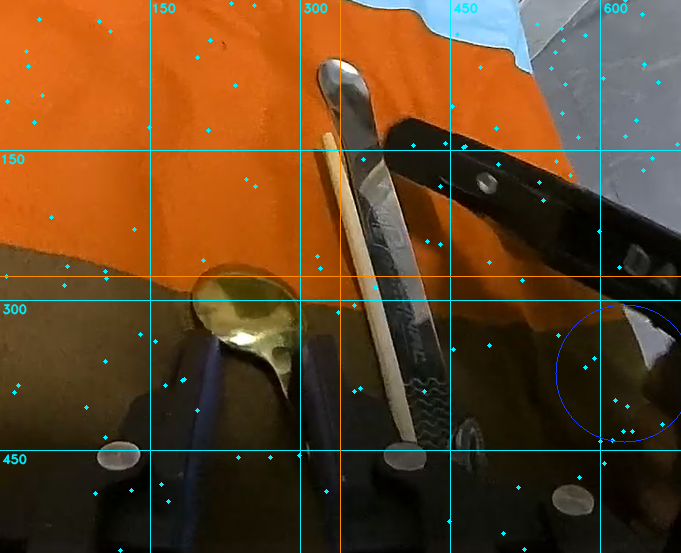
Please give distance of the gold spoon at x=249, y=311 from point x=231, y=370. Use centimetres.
1.5 centimeters
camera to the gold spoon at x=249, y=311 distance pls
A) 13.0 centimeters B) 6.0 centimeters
A) 13.0 centimeters
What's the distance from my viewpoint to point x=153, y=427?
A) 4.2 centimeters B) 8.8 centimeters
B) 8.8 centimeters
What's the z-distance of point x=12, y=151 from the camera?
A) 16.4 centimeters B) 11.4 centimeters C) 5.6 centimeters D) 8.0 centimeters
B) 11.4 centimeters
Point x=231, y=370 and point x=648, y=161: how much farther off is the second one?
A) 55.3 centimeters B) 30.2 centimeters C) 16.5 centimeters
A) 55.3 centimeters
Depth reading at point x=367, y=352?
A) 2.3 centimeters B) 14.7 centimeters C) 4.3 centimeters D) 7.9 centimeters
B) 14.7 centimeters
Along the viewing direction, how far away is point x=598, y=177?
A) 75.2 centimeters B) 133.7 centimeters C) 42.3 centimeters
A) 75.2 centimeters
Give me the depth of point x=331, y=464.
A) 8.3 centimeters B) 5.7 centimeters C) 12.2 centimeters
A) 8.3 centimeters
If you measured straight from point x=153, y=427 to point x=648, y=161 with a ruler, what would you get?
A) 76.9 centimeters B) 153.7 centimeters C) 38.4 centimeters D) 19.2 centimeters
A) 76.9 centimeters
